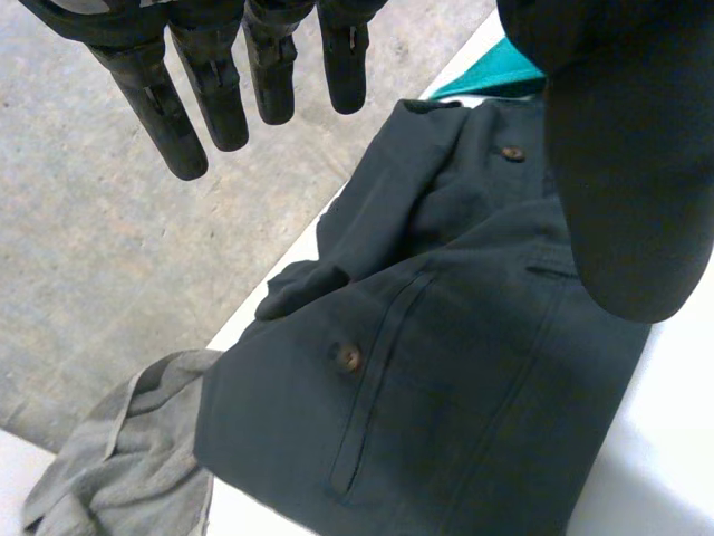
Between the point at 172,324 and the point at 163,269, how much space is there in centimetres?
8.0

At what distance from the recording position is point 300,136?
0.661 meters

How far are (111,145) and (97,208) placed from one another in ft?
0.271

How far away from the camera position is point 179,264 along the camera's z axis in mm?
617

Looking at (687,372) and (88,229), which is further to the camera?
(88,229)

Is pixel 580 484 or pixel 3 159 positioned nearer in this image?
pixel 580 484

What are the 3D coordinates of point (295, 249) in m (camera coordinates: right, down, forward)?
(-0.094, -0.033, 0.652)

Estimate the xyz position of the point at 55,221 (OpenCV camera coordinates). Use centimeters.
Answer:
(-38.2, -6.3, 54.7)

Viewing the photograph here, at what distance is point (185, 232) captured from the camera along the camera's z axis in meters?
0.614

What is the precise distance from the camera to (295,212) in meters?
0.675

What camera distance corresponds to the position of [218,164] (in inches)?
24.32

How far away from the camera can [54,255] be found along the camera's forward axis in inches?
21.74

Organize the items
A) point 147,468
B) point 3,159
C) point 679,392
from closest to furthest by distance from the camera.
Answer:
point 679,392
point 147,468
point 3,159

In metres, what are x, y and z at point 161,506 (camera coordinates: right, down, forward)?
(-0.169, 0.202, 0.373)

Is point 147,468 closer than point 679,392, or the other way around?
point 679,392

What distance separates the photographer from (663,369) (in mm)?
180

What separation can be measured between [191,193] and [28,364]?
303 mm

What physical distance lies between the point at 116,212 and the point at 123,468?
32.3 cm

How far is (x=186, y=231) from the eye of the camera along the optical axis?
61.4 centimetres

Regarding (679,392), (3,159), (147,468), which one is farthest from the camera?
(3,159)

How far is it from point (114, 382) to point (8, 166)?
303 mm

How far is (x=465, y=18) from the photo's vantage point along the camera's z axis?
74.6cm

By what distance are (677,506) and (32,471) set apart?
0.653 metres
